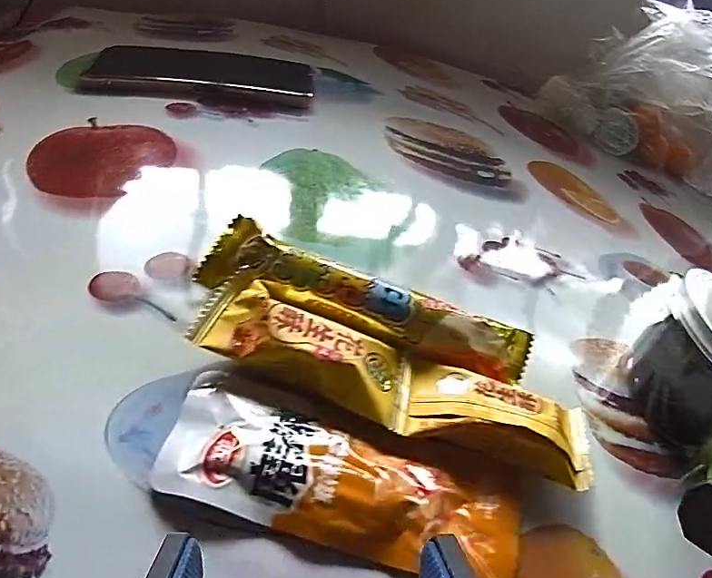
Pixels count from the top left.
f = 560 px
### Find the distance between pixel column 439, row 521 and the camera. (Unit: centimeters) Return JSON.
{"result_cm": 16.5}

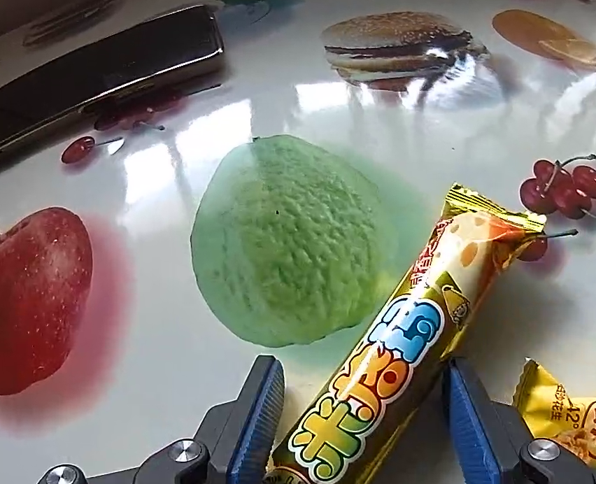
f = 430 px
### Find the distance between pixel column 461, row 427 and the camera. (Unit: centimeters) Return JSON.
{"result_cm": 9.0}

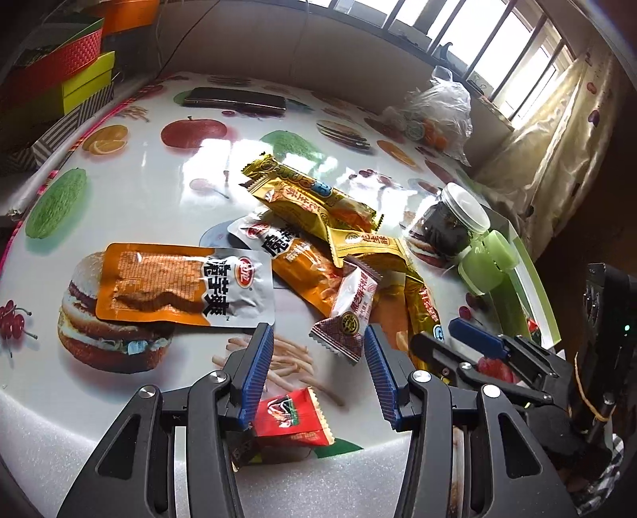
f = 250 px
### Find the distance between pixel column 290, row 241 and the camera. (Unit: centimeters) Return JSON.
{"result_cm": 17.8}

